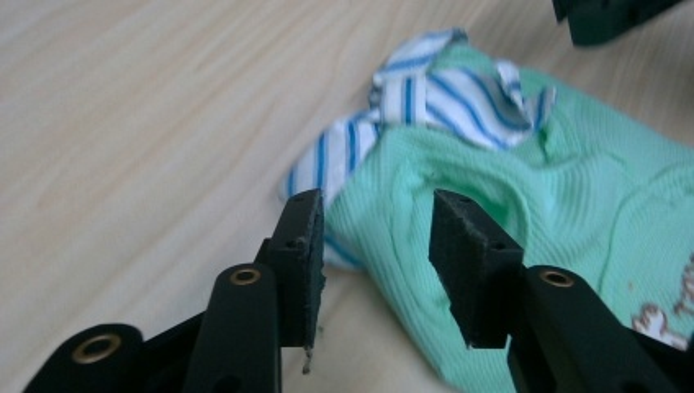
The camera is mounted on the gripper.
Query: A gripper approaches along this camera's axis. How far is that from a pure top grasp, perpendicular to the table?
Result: 24 deg.
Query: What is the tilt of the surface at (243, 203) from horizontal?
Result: 0 deg.
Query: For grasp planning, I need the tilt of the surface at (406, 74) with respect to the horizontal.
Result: 22 deg.
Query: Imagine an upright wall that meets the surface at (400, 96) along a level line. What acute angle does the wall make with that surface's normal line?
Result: 10 deg.
